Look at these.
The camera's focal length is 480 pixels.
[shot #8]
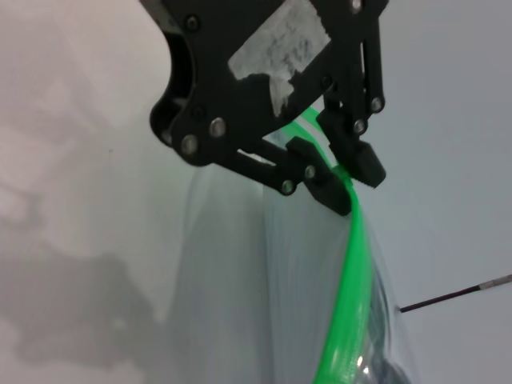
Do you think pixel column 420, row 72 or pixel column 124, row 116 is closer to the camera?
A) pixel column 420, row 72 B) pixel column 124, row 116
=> B)
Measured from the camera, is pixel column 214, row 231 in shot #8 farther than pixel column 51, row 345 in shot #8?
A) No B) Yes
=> B)
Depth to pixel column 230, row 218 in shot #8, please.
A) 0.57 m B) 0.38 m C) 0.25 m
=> B)
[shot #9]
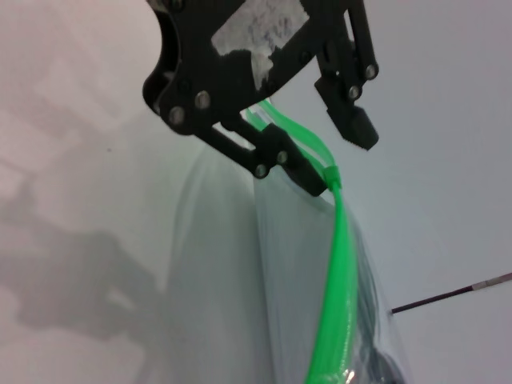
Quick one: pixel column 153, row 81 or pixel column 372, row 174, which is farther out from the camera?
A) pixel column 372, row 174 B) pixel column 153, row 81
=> A)
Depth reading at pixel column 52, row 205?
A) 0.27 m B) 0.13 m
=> A)
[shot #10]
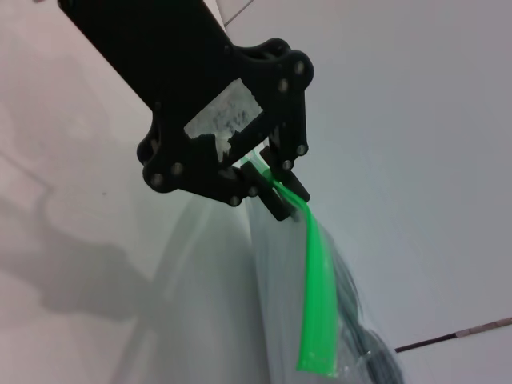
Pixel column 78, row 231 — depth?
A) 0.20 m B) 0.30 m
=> B)
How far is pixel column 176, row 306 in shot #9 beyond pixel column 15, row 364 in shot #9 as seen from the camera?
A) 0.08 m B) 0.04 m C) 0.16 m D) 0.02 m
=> A)
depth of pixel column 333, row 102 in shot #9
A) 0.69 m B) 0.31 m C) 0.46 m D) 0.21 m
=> D)
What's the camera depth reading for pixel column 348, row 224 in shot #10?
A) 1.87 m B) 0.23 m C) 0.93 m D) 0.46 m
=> D)
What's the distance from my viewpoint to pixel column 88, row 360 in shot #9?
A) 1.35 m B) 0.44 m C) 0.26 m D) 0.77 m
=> C)
